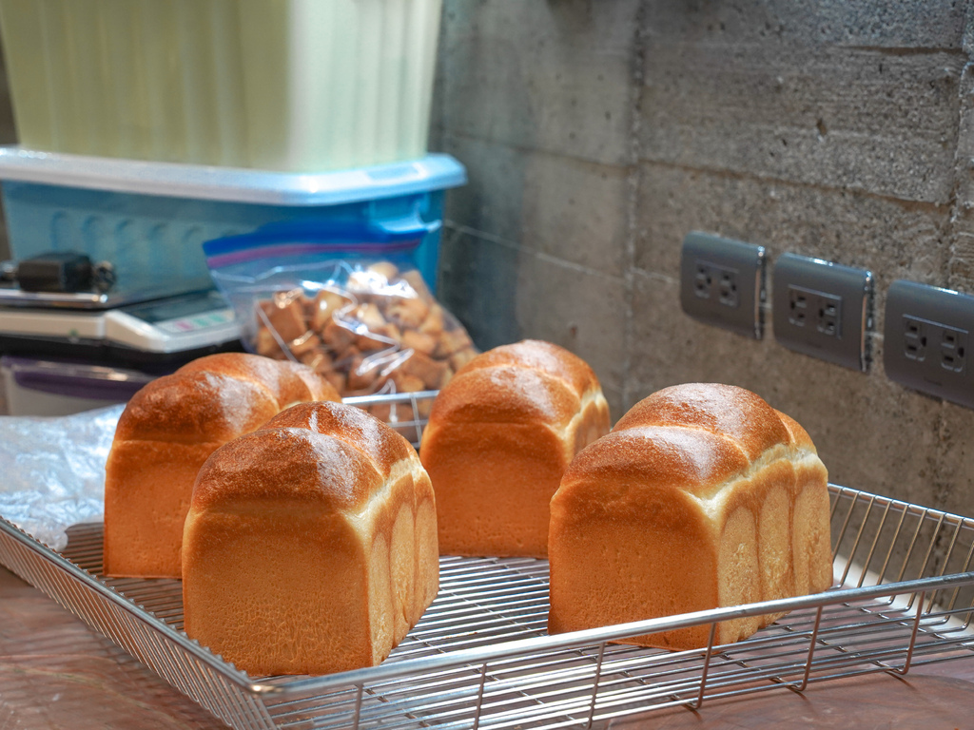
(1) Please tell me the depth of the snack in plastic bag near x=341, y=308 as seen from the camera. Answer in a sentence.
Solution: Looking through the camera, the snack in plastic bag near x=341, y=308 is about 51.9 inches away.
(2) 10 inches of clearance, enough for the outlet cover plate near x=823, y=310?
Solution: yes
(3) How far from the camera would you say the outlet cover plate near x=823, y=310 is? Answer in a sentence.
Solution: The distance from the camera to the outlet cover plate near x=823, y=310 is 44.1 inches.
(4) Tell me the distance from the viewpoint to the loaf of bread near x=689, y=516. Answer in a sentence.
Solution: The distance between the lens and the loaf of bread near x=689, y=516 is 35.0 inches.
